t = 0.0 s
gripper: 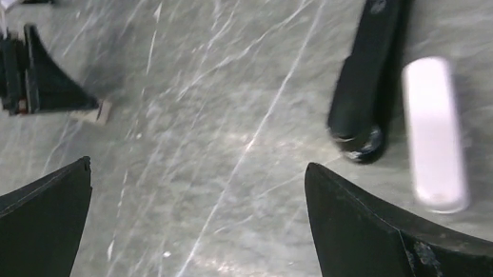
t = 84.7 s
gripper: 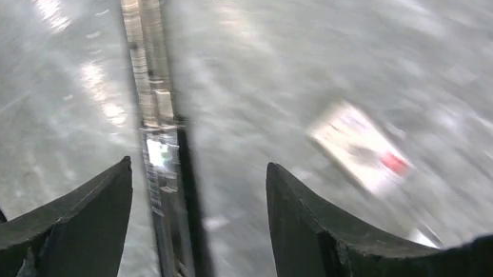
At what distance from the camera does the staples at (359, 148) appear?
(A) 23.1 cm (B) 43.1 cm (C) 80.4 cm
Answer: (A) 23.1 cm
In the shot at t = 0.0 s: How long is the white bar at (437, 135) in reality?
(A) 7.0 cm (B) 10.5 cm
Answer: (B) 10.5 cm
